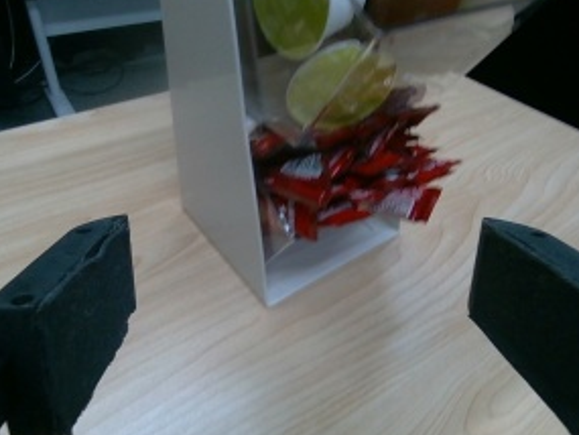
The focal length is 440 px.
> Seen from the camera, which is farther off, the surface at [344, 1] or the red sachets at [348, 179]?
Looks like the red sachets at [348, 179].
> How far back from the lens is the surface at [72, 214]?
It's roughly 356 millimetres from the lens.
> Seen from the camera, which is farther off, the surface at [273, 320] or the surface at [11, 39]?
My answer is the surface at [11, 39].
> depth check: the surface at [474, 350] beyond the surface at [391, 114]?
yes
> Tell me the distance between the camera and the surface at [80, 94].
The depth is 1747 millimetres.
> Can you measure the red sachets at [348, 179] to the surface at [11, 39]?
My estimate is 1883 millimetres.
> Using depth, how far is the surface at [391, 114] from the surface at [80, 94]?
About 1812 millimetres apart.
> If you measured straight from the surface at [72, 214] to the surface at [474, 350] with a ruler, what would you get?
Best guess: 322 millimetres.
